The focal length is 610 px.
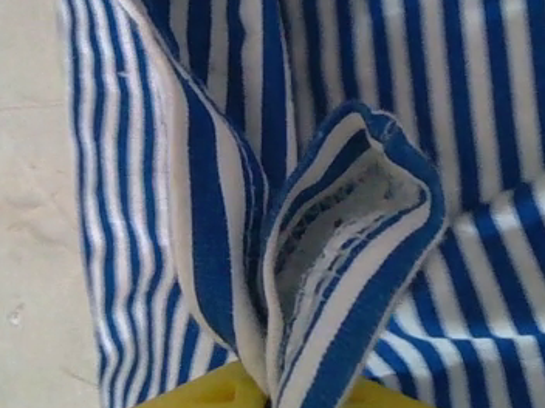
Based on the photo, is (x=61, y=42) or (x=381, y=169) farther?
(x=61, y=42)

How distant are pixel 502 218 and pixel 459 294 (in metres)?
0.021

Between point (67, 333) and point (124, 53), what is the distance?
105mm

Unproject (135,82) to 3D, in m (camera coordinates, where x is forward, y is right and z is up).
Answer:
(0.196, -0.045, 0.040)

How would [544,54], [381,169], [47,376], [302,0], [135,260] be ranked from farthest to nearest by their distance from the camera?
[47,376] > [135,260] > [302,0] > [544,54] > [381,169]

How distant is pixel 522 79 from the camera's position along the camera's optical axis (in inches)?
5.48

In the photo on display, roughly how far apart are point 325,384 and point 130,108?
15.5 centimetres

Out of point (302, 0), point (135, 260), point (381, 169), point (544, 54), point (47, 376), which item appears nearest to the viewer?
point (381, 169)

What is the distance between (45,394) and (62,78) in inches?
4.76

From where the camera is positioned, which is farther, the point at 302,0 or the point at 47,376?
the point at 47,376

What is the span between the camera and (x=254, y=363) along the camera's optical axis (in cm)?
8.0

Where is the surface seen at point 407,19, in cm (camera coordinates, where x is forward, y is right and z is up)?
(15.0, 3.4, 4.6)

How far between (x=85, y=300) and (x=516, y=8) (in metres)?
0.169

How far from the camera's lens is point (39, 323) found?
0.771 ft

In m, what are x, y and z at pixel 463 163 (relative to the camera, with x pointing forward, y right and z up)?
(0.148, 0.047, 0.010)

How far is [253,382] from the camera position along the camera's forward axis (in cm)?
8.4

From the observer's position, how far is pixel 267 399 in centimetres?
8.1

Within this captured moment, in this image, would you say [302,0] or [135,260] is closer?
[302,0]

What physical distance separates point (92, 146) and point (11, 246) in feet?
0.202

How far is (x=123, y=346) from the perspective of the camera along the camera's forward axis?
0.211 meters

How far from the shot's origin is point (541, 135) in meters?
0.140

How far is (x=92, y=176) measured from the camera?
8.39 inches

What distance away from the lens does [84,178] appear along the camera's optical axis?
21.5cm
